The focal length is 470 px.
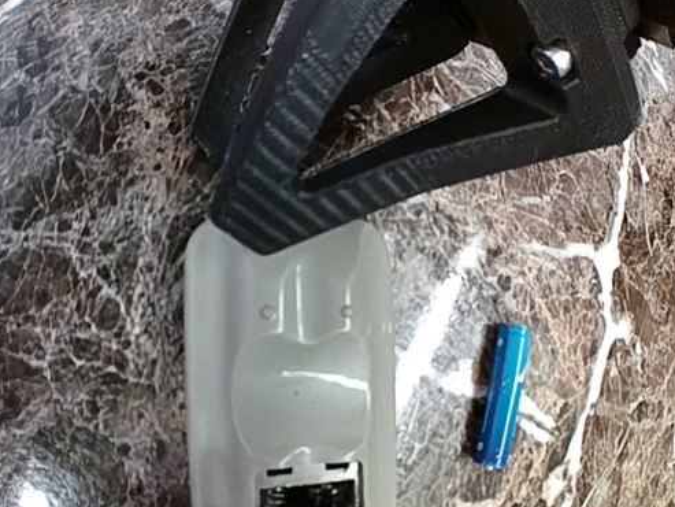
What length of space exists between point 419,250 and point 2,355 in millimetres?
116

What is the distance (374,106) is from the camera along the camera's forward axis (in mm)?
138

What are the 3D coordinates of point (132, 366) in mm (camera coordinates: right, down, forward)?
(-49, 27, 103)

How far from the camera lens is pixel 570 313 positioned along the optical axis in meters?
0.150

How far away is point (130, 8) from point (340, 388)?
122 millimetres

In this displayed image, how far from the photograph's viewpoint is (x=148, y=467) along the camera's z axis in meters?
0.099

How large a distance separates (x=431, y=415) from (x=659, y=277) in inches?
5.06

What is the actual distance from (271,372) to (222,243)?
29mm

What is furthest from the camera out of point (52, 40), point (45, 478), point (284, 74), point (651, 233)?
point (651, 233)

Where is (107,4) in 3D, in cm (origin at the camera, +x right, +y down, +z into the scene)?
(-6.8, -7.7, 11.7)

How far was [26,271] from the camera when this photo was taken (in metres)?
0.098

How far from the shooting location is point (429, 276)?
0.133m

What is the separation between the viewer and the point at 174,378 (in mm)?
106

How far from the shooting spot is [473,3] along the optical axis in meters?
0.068

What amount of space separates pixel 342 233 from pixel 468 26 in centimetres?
7.0

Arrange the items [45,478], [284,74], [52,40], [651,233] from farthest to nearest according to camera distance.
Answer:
[651,233] > [52,40] > [45,478] > [284,74]

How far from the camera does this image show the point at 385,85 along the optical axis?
0.406 ft

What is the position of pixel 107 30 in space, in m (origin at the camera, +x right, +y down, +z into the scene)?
(-0.066, -0.066, 0.116)

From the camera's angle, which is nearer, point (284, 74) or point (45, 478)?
point (284, 74)

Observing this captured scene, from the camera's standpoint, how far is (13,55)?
10.5cm

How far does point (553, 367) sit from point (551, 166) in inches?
2.82

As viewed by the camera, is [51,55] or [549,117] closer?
[549,117]
